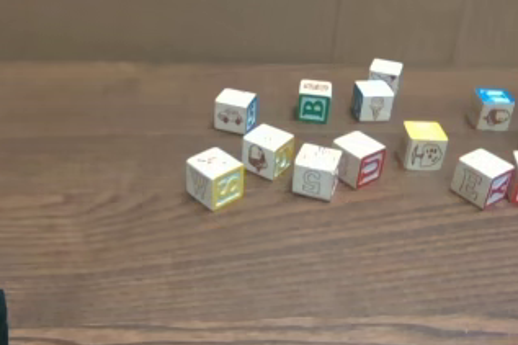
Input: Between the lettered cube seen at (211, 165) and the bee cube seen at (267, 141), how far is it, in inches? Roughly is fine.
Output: 2 inches
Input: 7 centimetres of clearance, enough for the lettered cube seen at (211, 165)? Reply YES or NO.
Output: YES
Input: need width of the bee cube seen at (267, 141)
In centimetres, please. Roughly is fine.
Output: 4 centimetres
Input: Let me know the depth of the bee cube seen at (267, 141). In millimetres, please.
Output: 412 millimetres
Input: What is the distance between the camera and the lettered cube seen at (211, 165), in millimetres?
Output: 382 millimetres
